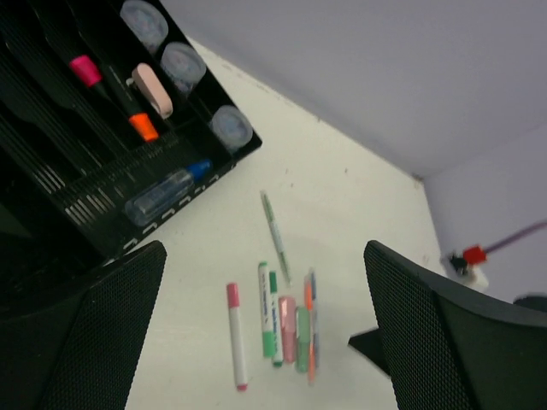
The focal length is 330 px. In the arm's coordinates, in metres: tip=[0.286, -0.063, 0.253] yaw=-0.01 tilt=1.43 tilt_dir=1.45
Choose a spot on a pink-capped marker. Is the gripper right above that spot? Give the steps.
Pink-capped marker: at (238, 354)
Where the gripper would land: (104, 340)
Gap right in the picture ≈ 0.147 m
Gap up in the picture ≈ -0.001 m
Picture right, in the arm's axes = (cos(yaw), sin(yaw)) = (cos(-0.01), sin(-0.01)) = (1.000, -0.010)
Picture up, in the arm's axes = (-sin(yaw), cos(yaw)) = (0.010, 1.000)
Move = gap right · picture right + gap up · picture up = 0.147 · (1.000, -0.010) + (-0.001) · (0.010, 1.000) = (0.147, -0.002) m
Target = tip + move = (0.286, -0.063) + (0.147, -0.002) = (0.433, -0.065) m
Distance to move = √(0.147² + (-0.002)²) = 0.147 m
Lined up (within 0.02 m)? 0.147 ≥ 0.02, so no
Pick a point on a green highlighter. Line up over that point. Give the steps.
Green highlighter: at (302, 313)
Where the gripper would land: (104, 340)
Gap right in the picture ≈ 0.249 m
Gap up in the picture ≈ 0.061 m
Picture right, in the arm's axes = (cos(yaw), sin(yaw)) = (cos(-0.01), sin(-0.01)) = (1.000, -0.010)
Picture up, in the arm's axes = (-sin(yaw), cos(yaw)) = (0.010, 1.000)
Move = gap right · picture right + gap up · picture up = 0.249 · (1.000, -0.010) + 0.061 · (0.010, 1.000) = (0.250, 0.059) m
Target = tip + move = (0.286, -0.063) + (0.250, 0.059) = (0.536, -0.004) m
Distance to move = √(0.250² + 0.059²) = 0.257 m
Lined up already (within 0.02 m)? 0.257 ≥ 0.02, so no
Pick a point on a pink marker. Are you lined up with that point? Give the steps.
Pink marker: at (287, 305)
Where the gripper would land: (104, 340)
Gap right in the picture ≈ 0.218 m
Gap up in the picture ≈ 0.068 m
Picture right, in the arm's axes = (cos(yaw), sin(yaw)) = (cos(-0.01), sin(-0.01)) = (1.000, -0.010)
Picture up, in the arm's axes = (-sin(yaw), cos(yaw)) = (0.010, 1.000)
Move = gap right · picture right + gap up · picture up = 0.218 · (1.000, -0.010) + 0.068 · (0.010, 1.000) = (0.219, 0.066) m
Target = tip + move = (0.286, -0.063) + (0.219, 0.066) = (0.505, 0.003) m
Distance to move = √(0.219² + 0.066²) = 0.229 m
Lined up (within 0.02 m)? 0.229 ≥ 0.02, so no
